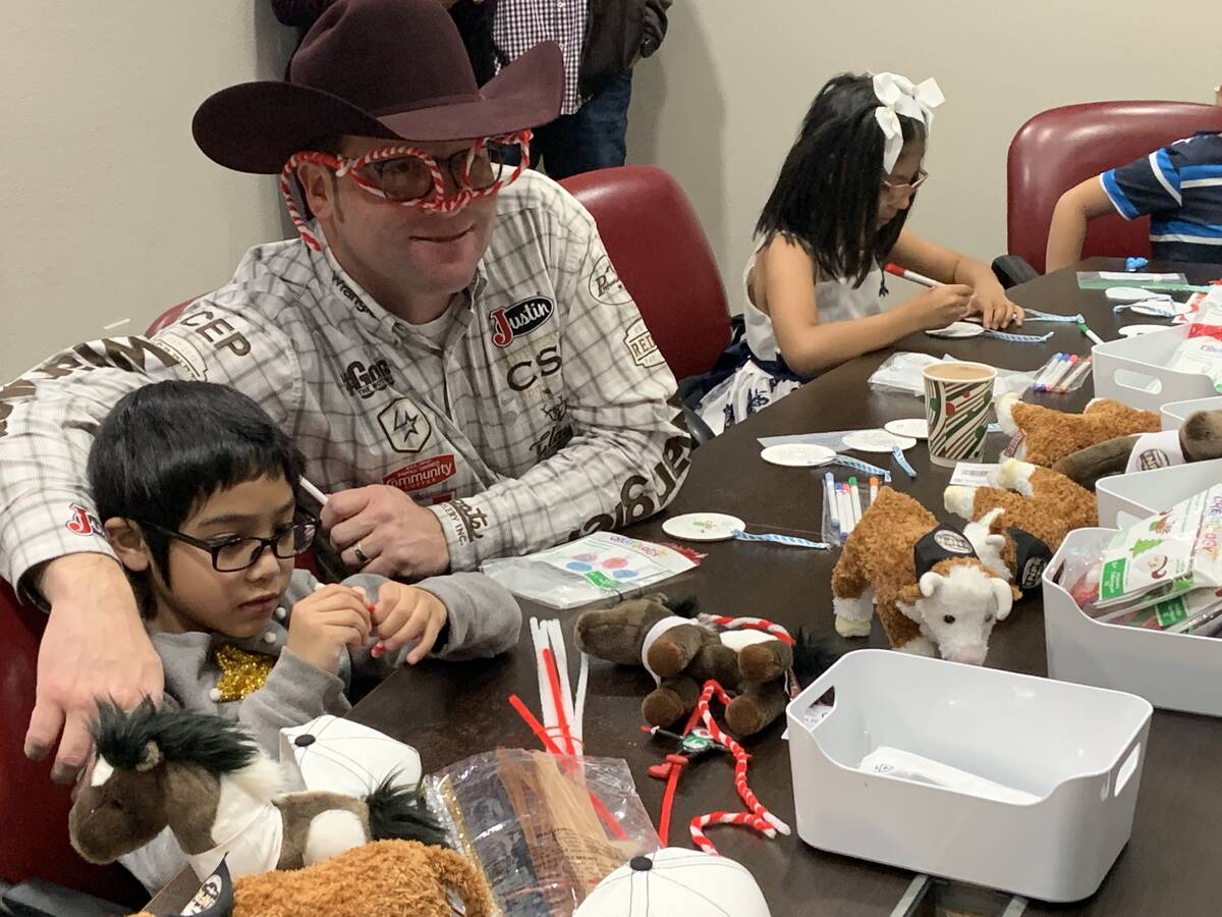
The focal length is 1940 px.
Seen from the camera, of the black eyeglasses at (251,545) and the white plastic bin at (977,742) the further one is the black eyeglasses.
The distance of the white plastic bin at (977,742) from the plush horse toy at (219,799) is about 0.47 meters.
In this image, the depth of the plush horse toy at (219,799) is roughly 1.10 meters.
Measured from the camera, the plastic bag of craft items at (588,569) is 1.60 meters away.
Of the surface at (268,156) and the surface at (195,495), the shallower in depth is the surface at (195,495).
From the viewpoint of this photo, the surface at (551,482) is 1.80 meters away.
